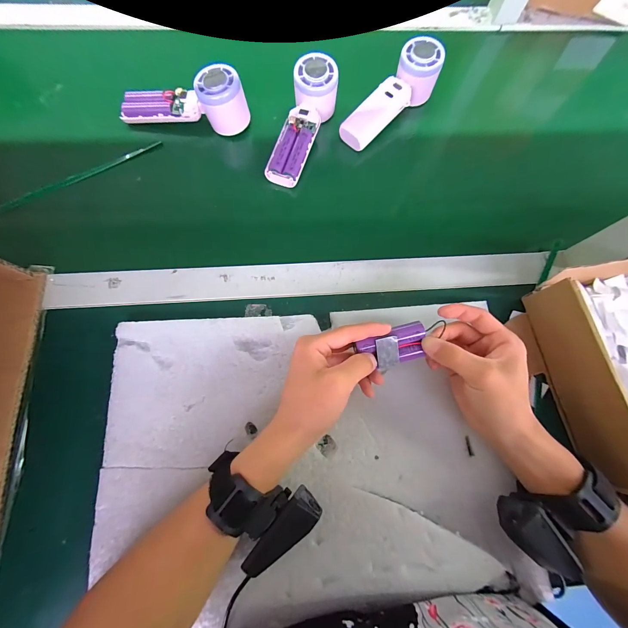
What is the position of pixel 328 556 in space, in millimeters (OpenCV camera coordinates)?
(13, 211, 253)

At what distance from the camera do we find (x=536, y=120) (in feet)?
2.06

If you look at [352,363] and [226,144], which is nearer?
[352,363]

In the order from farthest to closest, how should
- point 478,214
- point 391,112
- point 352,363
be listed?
point 478,214
point 391,112
point 352,363

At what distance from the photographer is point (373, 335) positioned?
10.23 inches

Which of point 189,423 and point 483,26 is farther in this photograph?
point 483,26

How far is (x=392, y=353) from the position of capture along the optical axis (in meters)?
0.27

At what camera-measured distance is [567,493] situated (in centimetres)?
23.5

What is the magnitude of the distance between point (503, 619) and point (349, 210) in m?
0.49

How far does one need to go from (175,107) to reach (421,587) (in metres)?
0.58

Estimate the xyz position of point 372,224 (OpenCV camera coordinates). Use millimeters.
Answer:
(99, -151, 491)

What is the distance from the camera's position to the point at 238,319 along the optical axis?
0.31m

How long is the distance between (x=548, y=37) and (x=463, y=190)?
1.113ft

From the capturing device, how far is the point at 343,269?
345 millimetres

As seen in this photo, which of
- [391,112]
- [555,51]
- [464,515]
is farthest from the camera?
[555,51]

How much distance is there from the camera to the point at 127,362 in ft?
0.97

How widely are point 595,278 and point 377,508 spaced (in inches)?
13.20

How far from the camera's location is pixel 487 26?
0.47 metres

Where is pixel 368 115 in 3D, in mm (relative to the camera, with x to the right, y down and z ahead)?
(73, -265, 385)

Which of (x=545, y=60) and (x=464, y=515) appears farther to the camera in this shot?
(x=545, y=60)

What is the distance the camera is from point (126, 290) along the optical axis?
0.33 metres

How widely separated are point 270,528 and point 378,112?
1.583 ft

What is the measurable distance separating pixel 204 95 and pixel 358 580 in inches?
20.91
